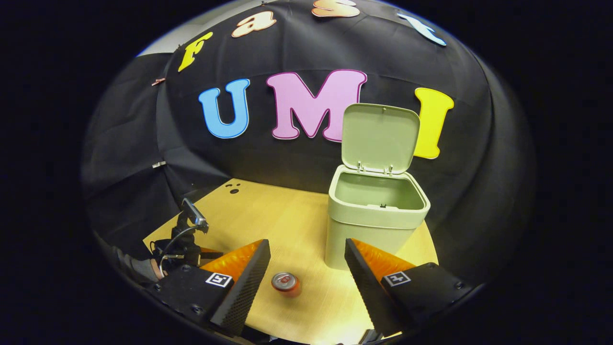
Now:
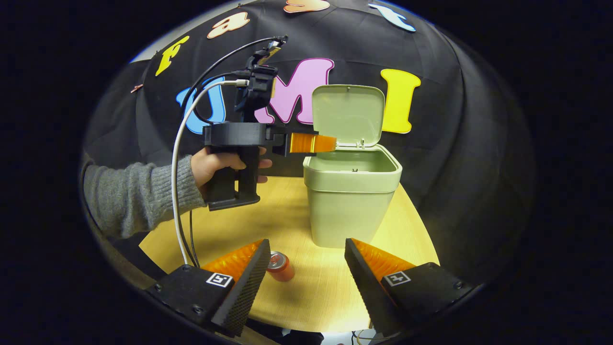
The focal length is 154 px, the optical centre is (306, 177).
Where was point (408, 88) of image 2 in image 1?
[441, 111]
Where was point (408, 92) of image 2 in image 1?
[441, 115]
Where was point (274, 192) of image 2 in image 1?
[290, 207]
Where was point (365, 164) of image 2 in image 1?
[390, 191]
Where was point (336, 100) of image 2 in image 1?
[369, 122]
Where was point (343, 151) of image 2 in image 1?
[369, 176]
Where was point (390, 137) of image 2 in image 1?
[417, 161]
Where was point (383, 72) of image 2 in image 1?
[417, 90]
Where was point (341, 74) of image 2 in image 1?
[374, 89]
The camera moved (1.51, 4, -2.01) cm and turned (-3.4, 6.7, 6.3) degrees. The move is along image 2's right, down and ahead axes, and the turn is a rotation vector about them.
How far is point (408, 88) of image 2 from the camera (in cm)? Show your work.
Same point in image 1: (441, 111)
Lens distortion: too large to triangulate
Depth: about 37.7 cm
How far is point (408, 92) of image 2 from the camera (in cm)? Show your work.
Same point in image 1: (441, 115)
Lens distortion: too large to triangulate
Depth: about 38.7 cm
